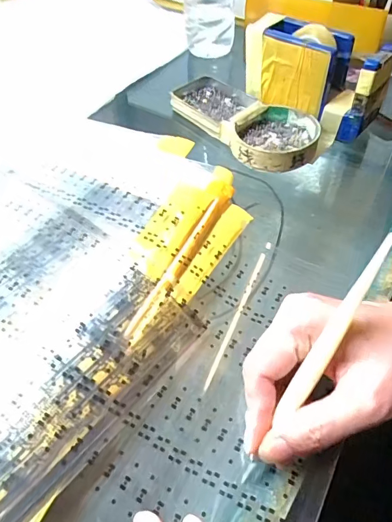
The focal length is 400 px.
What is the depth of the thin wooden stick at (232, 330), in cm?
27.9
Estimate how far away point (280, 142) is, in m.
0.38
